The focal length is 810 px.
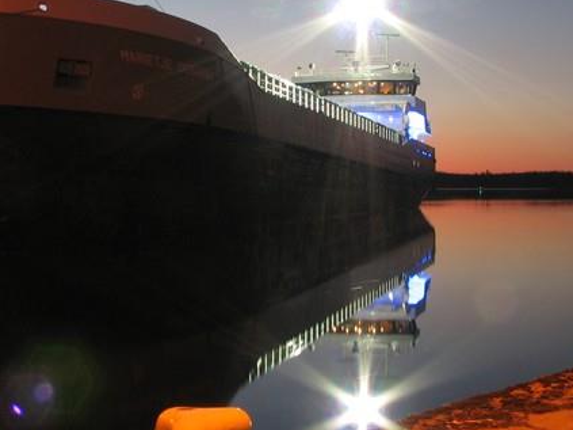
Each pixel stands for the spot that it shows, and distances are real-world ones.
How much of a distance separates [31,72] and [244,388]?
1305 centimetres

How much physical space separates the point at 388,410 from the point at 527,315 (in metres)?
8.05

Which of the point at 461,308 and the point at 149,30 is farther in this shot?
the point at 149,30

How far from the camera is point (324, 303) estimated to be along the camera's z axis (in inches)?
606

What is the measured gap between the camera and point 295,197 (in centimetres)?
3195

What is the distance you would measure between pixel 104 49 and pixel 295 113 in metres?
12.7

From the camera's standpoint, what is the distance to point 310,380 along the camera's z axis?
911cm

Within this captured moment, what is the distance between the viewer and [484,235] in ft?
146

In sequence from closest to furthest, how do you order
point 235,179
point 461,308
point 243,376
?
point 243,376 → point 461,308 → point 235,179

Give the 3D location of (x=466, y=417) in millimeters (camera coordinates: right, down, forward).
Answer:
(1244, 1397, 5782)

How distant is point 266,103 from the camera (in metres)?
28.1

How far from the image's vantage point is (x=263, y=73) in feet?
98.3

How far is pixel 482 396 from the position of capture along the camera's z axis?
6.67 m

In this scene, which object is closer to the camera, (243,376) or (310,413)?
(310,413)

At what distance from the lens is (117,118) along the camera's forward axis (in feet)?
66.9

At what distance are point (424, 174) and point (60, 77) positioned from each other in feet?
153

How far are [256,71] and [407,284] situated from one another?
1267 centimetres

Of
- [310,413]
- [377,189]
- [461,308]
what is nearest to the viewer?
[310,413]

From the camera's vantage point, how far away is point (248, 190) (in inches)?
1026

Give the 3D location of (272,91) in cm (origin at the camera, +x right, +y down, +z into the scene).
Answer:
(-53, -475, 3112)

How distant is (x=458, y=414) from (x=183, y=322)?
22.6ft

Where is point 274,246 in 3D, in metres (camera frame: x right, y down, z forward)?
(-0.39, 0.95, 25.09)

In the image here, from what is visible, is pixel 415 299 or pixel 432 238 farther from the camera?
pixel 432 238
